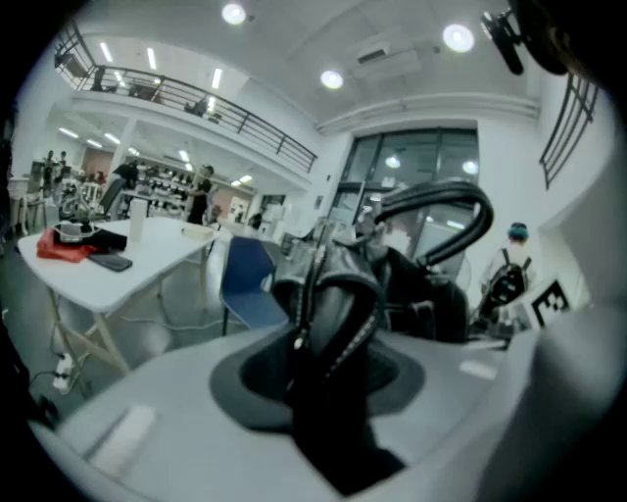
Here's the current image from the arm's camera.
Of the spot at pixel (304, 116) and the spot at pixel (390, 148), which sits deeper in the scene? spot at pixel (304, 116)
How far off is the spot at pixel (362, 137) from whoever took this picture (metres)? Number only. 3.90
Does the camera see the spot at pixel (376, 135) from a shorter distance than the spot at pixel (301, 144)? yep
